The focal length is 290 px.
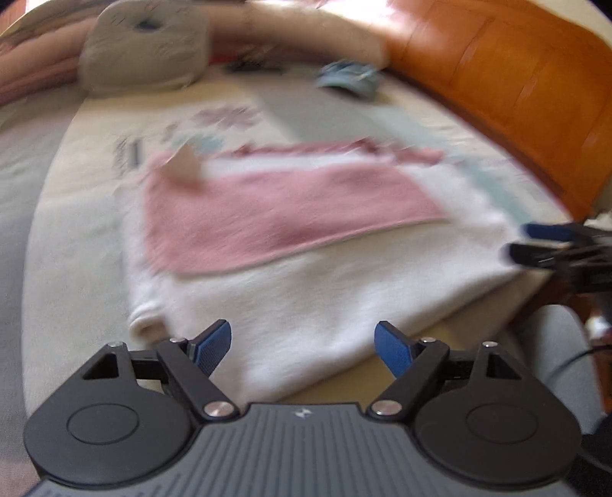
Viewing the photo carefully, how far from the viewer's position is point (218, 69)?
585 millimetres

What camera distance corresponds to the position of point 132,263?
18.3 cm

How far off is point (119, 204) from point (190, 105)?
281 millimetres

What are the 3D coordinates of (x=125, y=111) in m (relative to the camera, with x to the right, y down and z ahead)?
(-0.304, -0.250, 0.368)

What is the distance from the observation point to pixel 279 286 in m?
0.200

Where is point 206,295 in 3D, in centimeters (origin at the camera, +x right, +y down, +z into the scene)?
(-6.4, 2.4, 18.2)

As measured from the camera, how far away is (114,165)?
273mm

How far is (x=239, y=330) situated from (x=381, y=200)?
0.652ft

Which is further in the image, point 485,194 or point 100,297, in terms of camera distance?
point 485,194

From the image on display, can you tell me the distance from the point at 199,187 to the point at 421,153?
348 millimetres

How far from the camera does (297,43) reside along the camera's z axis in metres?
0.715

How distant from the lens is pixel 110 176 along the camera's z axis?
0.259 metres

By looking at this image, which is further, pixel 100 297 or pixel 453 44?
pixel 453 44

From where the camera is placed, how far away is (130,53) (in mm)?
385

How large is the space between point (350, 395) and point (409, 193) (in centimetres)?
23.6

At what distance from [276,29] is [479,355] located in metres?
0.921

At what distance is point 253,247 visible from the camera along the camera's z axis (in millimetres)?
215

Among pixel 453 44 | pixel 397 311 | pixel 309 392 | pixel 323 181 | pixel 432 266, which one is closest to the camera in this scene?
pixel 309 392

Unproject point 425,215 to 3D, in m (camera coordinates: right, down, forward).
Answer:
(0.133, -0.048, 0.291)

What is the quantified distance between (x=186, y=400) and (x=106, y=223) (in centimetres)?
22.4

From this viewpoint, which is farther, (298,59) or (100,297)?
(298,59)

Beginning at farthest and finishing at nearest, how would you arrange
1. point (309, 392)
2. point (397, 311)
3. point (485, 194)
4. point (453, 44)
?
point (453, 44) → point (485, 194) → point (397, 311) → point (309, 392)

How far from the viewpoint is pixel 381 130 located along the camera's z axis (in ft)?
1.626
